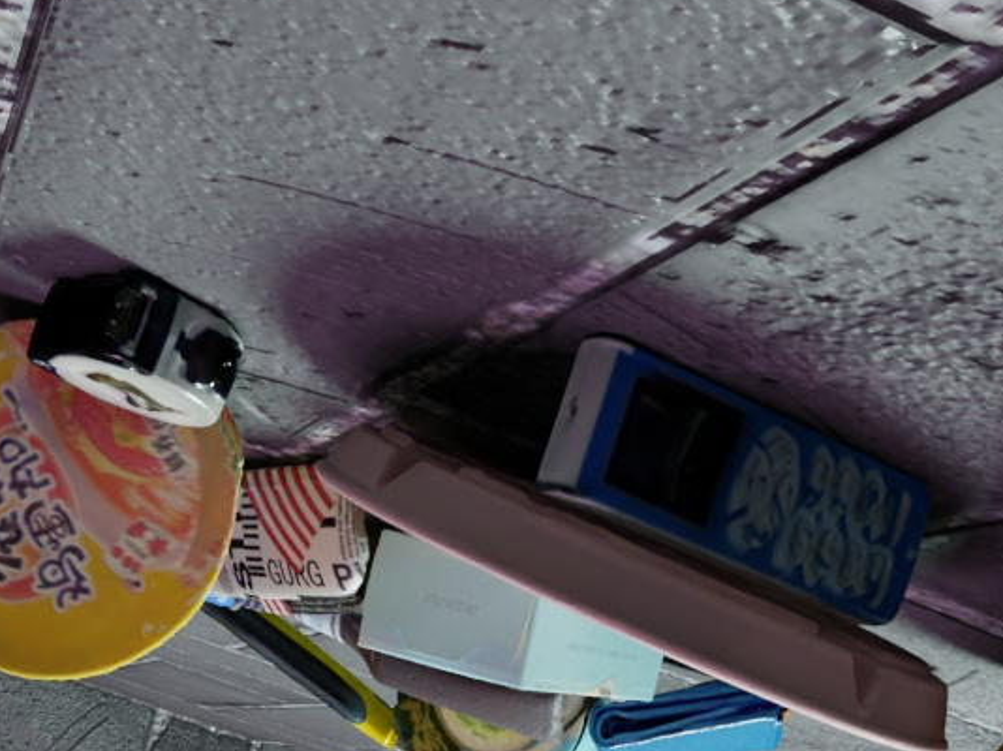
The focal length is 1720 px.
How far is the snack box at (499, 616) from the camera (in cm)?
74.4
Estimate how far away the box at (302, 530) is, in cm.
81.3
